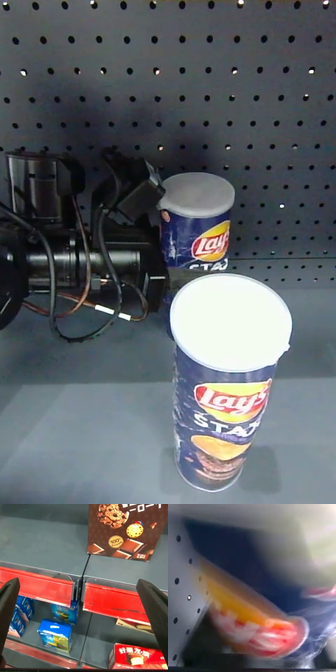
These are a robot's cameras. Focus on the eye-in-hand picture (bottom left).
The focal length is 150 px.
Prompt: Let me know the depth of the spot at 85,598. [cm] Round it.
Response: about 22 centimeters

Prompt: Let me know the depth of the brown cookie box at 127,527. [cm] Round it.
Response: about 20 centimeters

Prompt: Let me know the depth of the spot at 12,653. [cm] Round it.
Response: about 60 centimeters

Prompt: Let me know the depth of the spot at 87,564. [cm] Round it.
Response: about 23 centimeters

